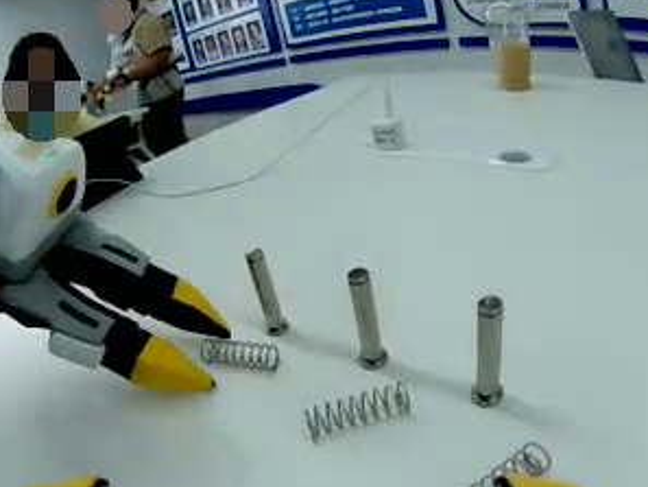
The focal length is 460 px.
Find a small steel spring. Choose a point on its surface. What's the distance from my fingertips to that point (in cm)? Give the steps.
Where the fingertips would meet: pixel (318, 476), depth: about 12.5 cm
Small steel spring: pixel (363, 409), depth: about 22.1 cm
Forward = object depth - fingertip depth = 22.1 - 12.5 = 9.6 cm
Right of the fingertips: about 2.5 cm
Down from the fingertips: about 1.0 cm
Distance = sqrt(forward^2 + right^2 + down^2) = sqrt(9.6^2 + 2.5^2 + 1.0^2) = 10.0 cm
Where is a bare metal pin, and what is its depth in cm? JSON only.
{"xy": [256, 256], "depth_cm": 27.5}
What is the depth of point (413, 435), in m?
0.20
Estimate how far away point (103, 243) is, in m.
0.28
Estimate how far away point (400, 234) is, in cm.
37.9
